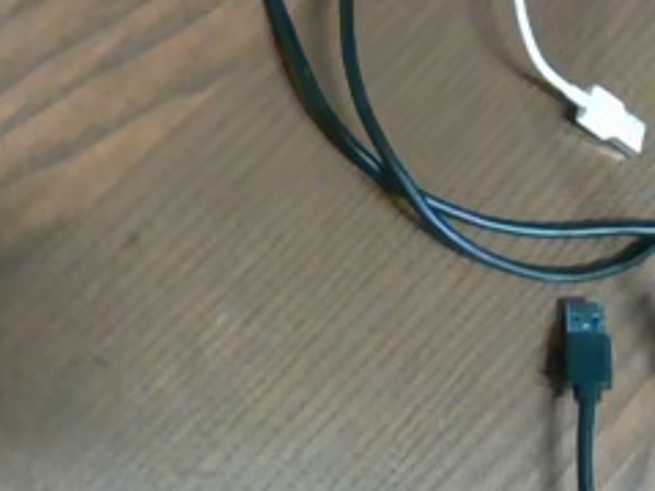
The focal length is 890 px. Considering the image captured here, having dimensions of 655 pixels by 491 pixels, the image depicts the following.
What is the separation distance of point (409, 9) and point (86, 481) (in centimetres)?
19.1

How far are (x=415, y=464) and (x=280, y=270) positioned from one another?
0.073 metres

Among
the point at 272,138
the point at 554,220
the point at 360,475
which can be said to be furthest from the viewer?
the point at 554,220

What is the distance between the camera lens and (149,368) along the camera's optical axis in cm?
25.6

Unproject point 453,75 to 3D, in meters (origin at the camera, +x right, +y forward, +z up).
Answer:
(0.042, 0.317, 0.057)

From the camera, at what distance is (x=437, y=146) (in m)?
0.307

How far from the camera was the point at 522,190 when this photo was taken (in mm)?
313

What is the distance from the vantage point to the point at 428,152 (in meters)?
0.306

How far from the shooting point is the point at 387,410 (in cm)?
27.5

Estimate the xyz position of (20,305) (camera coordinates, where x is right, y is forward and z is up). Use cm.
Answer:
(-8.9, 25.0, -1.7)

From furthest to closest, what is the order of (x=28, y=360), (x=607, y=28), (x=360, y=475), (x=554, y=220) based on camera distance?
(x=607, y=28)
(x=554, y=220)
(x=360, y=475)
(x=28, y=360)

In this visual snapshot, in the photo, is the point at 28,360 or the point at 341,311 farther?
the point at 341,311

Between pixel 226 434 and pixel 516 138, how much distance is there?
0.144 metres

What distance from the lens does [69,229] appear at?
26.1 centimetres

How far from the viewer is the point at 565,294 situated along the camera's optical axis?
0.306 m

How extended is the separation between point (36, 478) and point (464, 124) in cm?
18.1

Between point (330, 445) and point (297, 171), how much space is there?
0.286 feet

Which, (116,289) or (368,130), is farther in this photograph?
(368,130)

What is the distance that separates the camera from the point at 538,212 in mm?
312

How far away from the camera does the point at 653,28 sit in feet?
1.148

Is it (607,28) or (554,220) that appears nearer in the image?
(554,220)

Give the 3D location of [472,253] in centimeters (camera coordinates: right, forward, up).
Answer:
(4.6, 29.6, -0.3)

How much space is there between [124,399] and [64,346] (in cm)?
2.3
